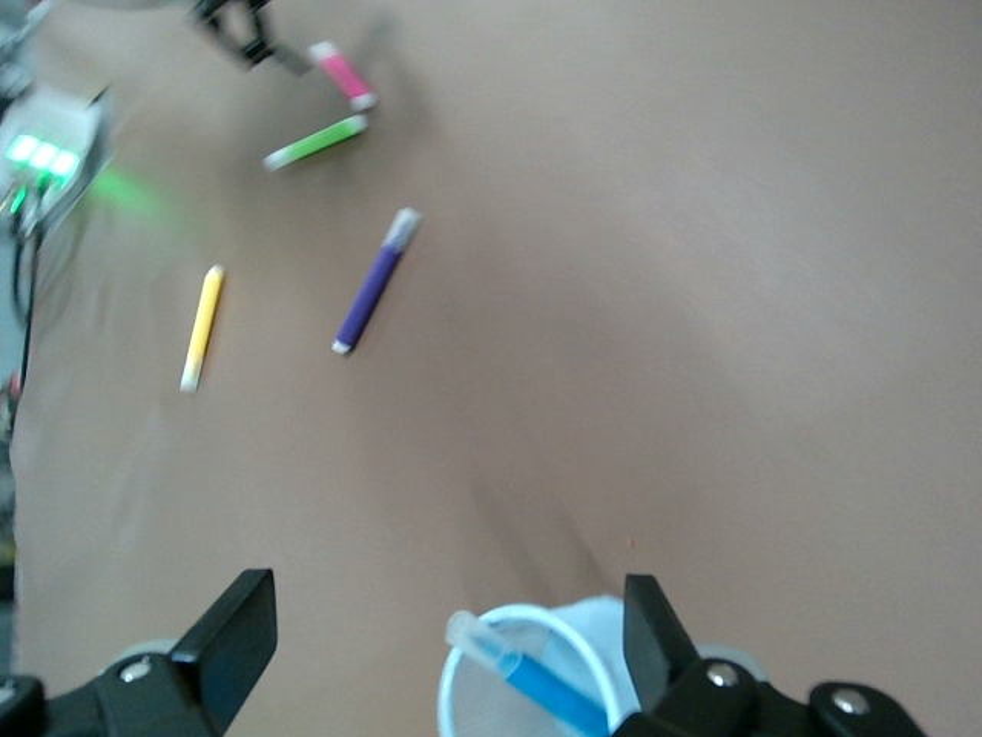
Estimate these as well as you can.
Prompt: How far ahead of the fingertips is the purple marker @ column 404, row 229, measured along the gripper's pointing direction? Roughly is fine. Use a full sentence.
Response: The remaining forward travel before the fingers are even with the purple marker is 35 cm.

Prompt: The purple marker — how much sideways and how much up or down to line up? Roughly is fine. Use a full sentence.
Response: Aiming the tool tip at the purple marker without moving forward requires 6 cm left and 14 cm up.

